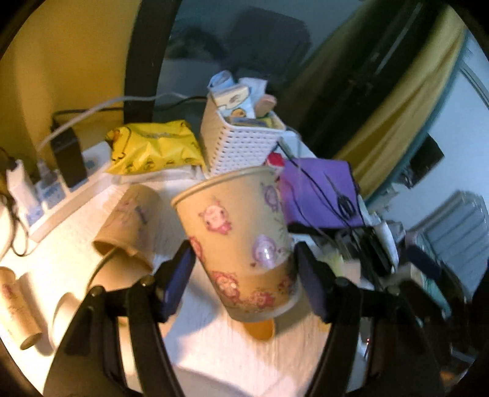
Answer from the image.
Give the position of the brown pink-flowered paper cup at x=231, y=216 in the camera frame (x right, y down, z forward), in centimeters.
(-0.6, 0.8, 8.6)
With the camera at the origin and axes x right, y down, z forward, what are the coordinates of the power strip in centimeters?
(-19.5, -5.9, 18.8)
